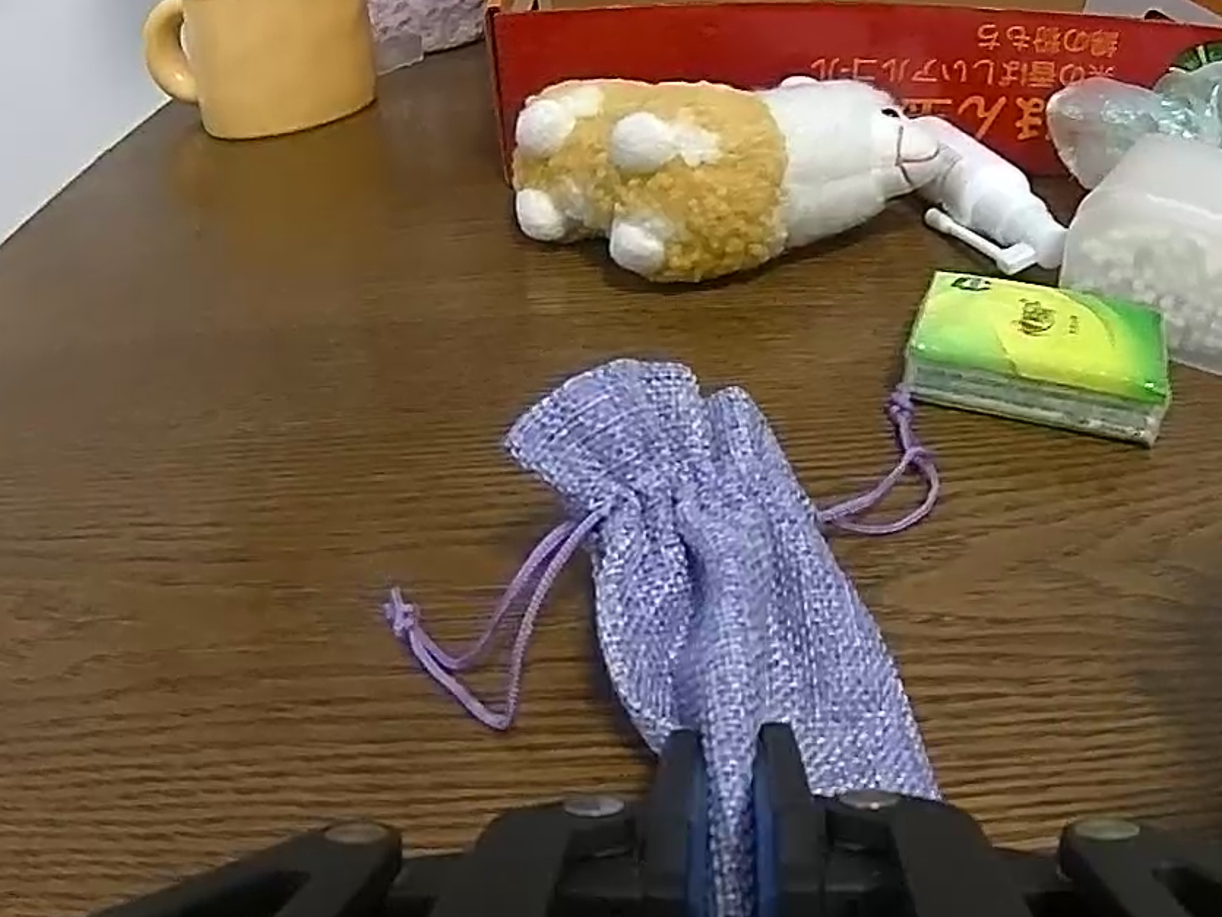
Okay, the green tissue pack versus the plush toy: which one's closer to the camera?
the green tissue pack
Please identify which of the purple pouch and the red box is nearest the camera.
the purple pouch
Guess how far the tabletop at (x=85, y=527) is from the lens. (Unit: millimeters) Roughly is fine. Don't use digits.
two hundred thirty-six millimetres
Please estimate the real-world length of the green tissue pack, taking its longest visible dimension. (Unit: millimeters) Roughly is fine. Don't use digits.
sixty-seven millimetres
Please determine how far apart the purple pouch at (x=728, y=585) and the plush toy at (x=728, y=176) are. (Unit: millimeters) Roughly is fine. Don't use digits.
one hundred sixty-eight millimetres
